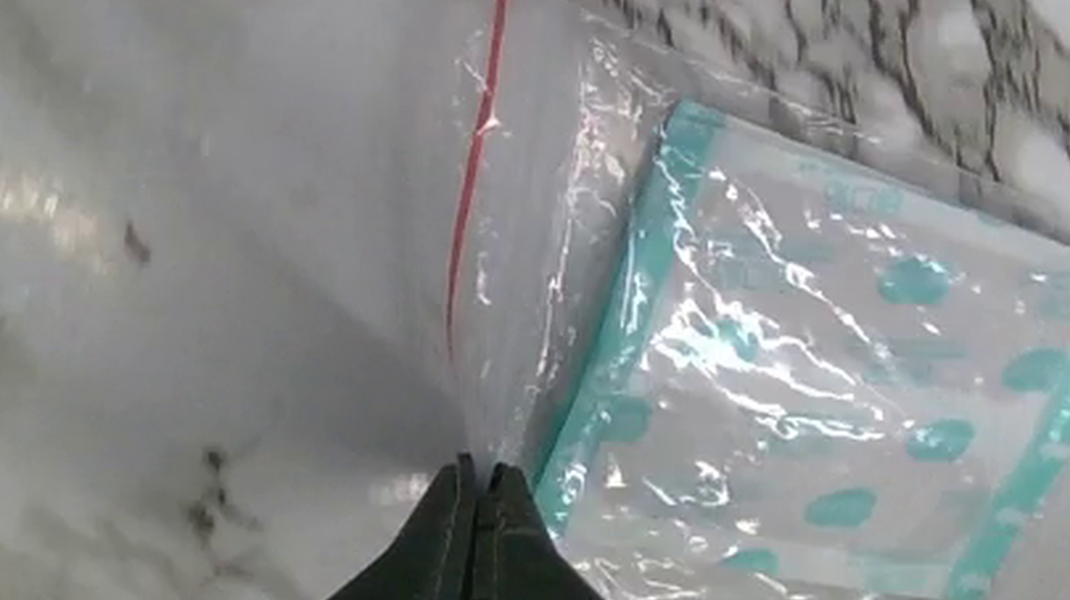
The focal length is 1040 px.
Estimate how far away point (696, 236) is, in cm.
15.0
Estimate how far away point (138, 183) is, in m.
0.133
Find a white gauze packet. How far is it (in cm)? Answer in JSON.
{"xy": [846, 379], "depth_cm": 16.4}
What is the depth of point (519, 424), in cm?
15.7
